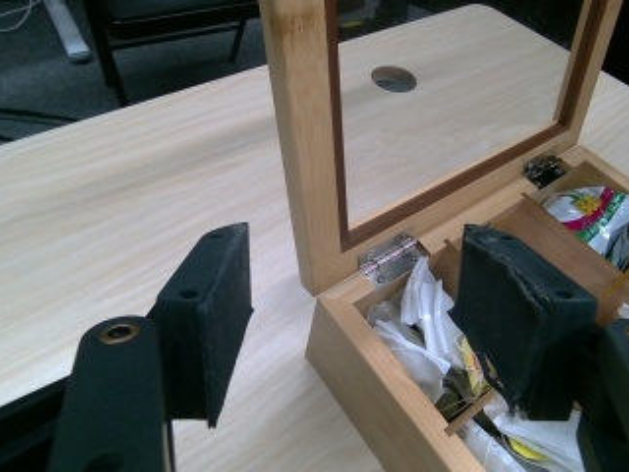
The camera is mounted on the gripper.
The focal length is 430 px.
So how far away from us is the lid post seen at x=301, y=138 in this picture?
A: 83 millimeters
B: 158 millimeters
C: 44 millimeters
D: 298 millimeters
B
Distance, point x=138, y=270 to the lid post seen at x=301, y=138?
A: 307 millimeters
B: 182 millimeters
B
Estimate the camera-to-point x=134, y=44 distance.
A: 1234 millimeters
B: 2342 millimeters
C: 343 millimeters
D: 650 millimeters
A
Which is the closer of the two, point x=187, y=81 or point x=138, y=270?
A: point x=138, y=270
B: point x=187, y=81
A
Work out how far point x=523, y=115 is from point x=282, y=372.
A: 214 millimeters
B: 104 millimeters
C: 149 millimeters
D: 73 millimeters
A
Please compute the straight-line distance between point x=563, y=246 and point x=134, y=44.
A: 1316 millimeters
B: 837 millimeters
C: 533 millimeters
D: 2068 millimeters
A
